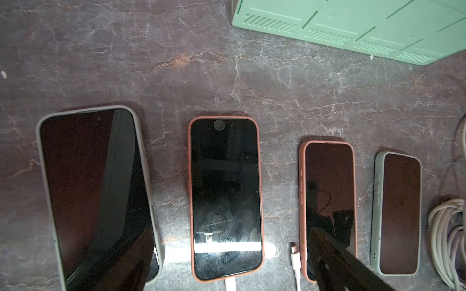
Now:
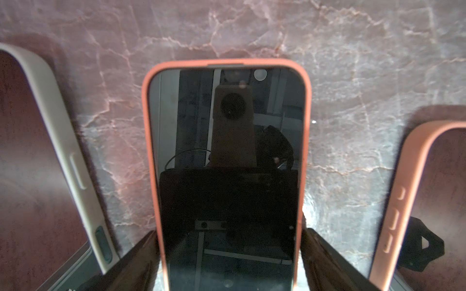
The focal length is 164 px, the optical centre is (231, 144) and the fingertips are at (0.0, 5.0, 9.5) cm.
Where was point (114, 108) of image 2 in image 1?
[167, 136]
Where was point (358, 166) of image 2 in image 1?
[283, 162]
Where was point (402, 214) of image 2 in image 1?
[303, 181]
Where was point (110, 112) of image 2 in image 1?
[164, 138]
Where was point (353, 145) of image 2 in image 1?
[279, 153]
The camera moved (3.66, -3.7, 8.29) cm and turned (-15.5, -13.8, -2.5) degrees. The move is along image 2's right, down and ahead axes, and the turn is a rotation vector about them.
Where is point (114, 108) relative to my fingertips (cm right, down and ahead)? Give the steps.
Same point in image 1: (167, 136)
Lens distortion: small
Without the rotation = (167, 136) rotated by (15.5, 13.8, 2.5) degrees = (209, 90)
Parallax in x = 209 - 114 = 95 px
Pixels from centre = 209 - 231 = -22 px
Depth = (focal length · move right - pixels from centre · move ahead) / parallax = (164 · 3.66 - (-22) · 8.29) / 95 = (600.24 - (-182.38)) / 95 = 782.62 / 95 = 8.2 cm
Right of the camera = (x - centre x) · depth / focal length = (114 - 231) · 8.2 / 164 = -5.8 cm
Down from the camera = (y - centre y) · depth / focal length = (108 - 144) · 8.2 / 164 = -1.8 cm
Offset = (right, down, depth) - fingertips = (-5.8, -1.8, 8.2) - (0.0, 5.0, 9.5) = (-5.8, -6.8, -1.3) cm
Between the fingers? no
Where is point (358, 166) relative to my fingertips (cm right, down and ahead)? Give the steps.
Same point in image 1: (283, 162)
Lens distortion: small
Without the rotation = (283, 162) rotated by (15.5, 13.8, 2.5) degrees = (332, 120)
Parallax in y = 120 - 166 = -46 px
Pixels from centre = 120 - 144 = -24 px
Depth = (focal length · move down - pixels from centre · move ahead) / parallax = (164 · (-3.7) - (-24) · 8.29) / (-46) = (-606.8 - (-198.96)) / (-46) = -407.84 / (-46) = 8.9 cm
Right of the camera = (x - centre x) · depth / focal length = (358 - 231) · 8.9 / 164 = 6.9 cm
Down from the camera = (y - centre y) · depth / focal length = (166 - 144) · 8.9 / 164 = 1.2 cm
Offset = (right, down, depth) - fingertips = (6.9, 1.2, 8.9) - (0.0, 5.0, 9.5) = (6.9, -3.8, -0.6) cm
Between the fingers? no
